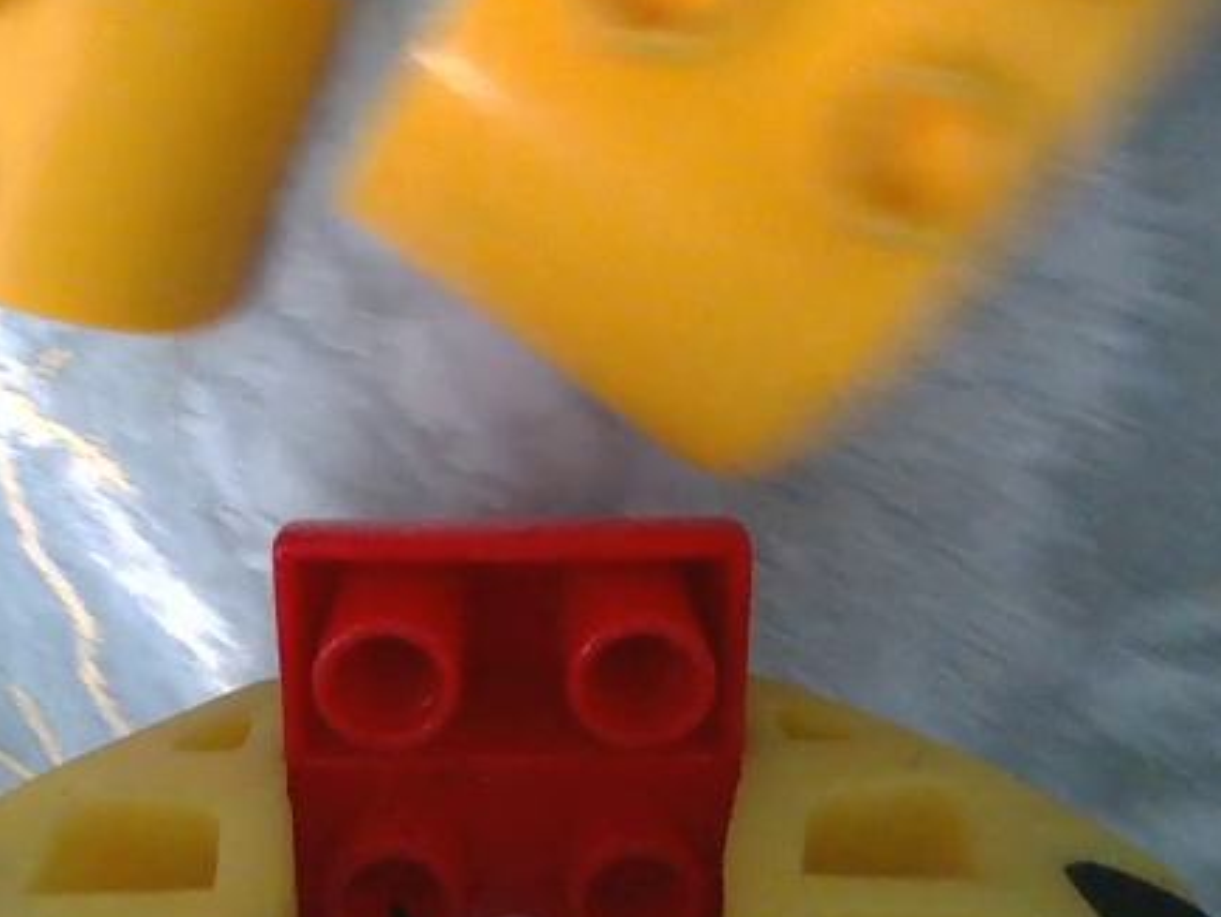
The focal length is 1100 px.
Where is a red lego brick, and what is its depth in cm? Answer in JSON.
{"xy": [519, 701], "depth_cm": 7.3}
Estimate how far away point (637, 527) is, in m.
0.072
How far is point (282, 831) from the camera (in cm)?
6.8
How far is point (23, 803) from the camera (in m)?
0.070
